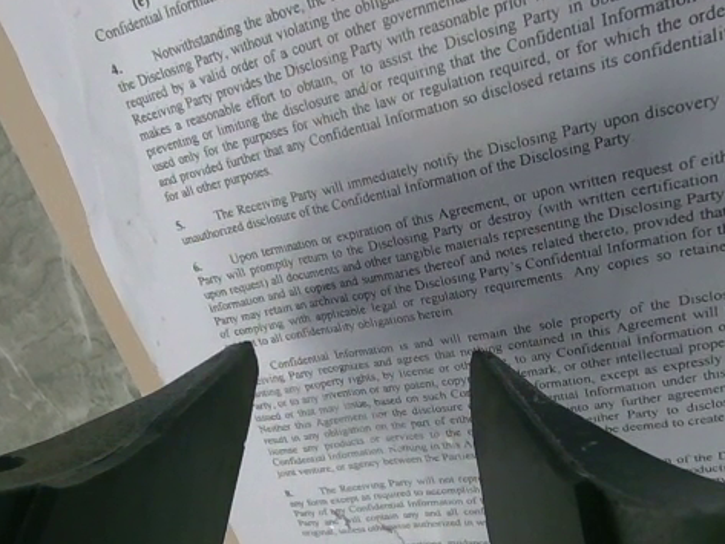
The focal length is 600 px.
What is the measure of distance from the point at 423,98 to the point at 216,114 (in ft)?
0.18

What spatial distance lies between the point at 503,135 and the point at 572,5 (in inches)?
1.22

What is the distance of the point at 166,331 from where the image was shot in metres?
0.19

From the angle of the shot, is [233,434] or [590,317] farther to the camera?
[590,317]

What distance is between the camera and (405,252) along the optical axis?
0.521 ft

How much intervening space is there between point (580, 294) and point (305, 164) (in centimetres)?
7.8

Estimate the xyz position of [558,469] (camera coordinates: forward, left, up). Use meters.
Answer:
(0.075, -0.025, -0.025)

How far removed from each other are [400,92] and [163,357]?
11.2 cm

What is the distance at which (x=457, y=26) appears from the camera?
0.14 meters

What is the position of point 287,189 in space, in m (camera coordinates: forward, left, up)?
(0.161, 0.020, 0.022)

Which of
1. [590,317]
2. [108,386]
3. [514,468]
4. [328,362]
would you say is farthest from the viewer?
[108,386]

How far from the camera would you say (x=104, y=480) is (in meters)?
0.07

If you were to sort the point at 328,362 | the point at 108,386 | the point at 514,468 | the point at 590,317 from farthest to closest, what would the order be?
1. the point at 108,386
2. the point at 328,362
3. the point at 590,317
4. the point at 514,468

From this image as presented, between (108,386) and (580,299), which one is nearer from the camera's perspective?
(580,299)

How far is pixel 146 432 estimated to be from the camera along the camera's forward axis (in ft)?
0.29

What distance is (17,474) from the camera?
2.75 inches

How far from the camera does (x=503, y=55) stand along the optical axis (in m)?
0.14

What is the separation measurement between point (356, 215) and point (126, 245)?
2.84 inches

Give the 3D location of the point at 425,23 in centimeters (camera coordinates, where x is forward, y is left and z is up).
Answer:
(13.8, -1.4, 5.7)

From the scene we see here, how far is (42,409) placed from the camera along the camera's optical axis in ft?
0.71

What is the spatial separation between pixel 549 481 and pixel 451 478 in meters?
0.11

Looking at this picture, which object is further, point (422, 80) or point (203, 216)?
point (203, 216)

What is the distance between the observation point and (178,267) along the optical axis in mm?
178
